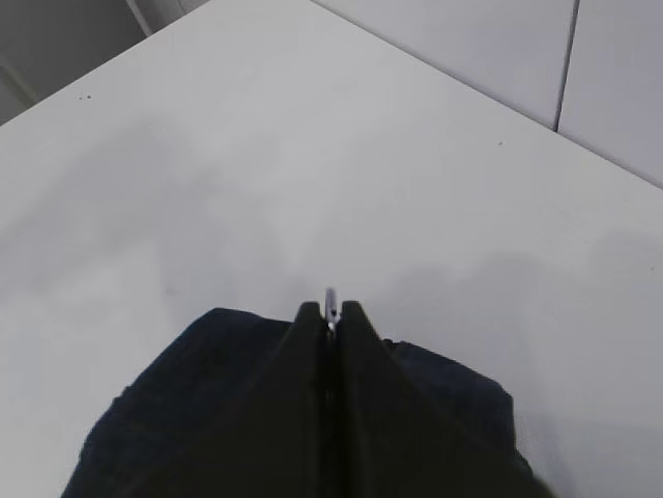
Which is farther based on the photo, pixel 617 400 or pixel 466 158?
pixel 466 158

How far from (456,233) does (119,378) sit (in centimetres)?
26.8

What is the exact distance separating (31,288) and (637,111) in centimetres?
49.0

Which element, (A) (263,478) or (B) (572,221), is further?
(B) (572,221)

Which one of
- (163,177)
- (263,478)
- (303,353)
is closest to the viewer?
(263,478)

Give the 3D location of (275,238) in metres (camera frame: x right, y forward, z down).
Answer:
(-0.048, 0.414, 0.007)

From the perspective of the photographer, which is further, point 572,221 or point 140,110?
point 140,110

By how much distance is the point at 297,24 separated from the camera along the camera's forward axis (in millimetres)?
596

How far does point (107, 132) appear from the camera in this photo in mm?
545

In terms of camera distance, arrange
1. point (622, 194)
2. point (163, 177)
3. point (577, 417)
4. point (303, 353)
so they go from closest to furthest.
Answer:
point (303, 353) → point (577, 417) → point (622, 194) → point (163, 177)

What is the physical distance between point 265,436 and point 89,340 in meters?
0.375

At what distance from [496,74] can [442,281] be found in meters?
0.199

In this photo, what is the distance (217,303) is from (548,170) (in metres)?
0.277

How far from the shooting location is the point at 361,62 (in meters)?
0.529

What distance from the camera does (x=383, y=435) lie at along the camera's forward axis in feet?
0.225

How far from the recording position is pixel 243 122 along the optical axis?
0.507 metres

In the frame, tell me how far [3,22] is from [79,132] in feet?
2.698

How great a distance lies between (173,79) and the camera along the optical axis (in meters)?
0.576

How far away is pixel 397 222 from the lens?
1.310 feet

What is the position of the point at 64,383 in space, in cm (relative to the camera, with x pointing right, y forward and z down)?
(-19.8, 37.7, 11.3)

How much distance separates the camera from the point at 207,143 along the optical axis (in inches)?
19.63

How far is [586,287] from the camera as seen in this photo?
339mm

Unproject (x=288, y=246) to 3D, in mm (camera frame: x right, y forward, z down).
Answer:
(-36, 407, 13)
